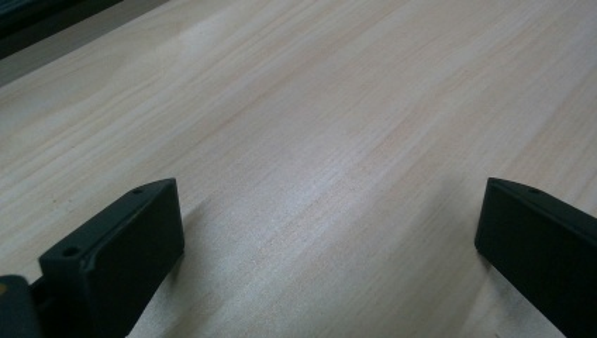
| farther target (pixel (x=175, y=299), pixel (x=558, y=141)) | pixel (x=558, y=141) |
| pixel (x=38, y=245) / pixel (x=558, y=141) distance (mm) | 206 |
| Euclidean distance pixel (x=558, y=266) to pixel (x=217, y=264) (mm) | 93 |
| pixel (x=418, y=58)/pixel (x=558, y=266) farther from lens | pixel (x=418, y=58) |
| proximity winner pixel (x=38, y=245) vs pixel (x=10, y=130) | pixel (x=38, y=245) |
| pixel (x=217, y=264) camera distance (mm) | 103 |
| range pixel (x=418, y=58) to pixel (x=175, y=299) (mm) | 149 |
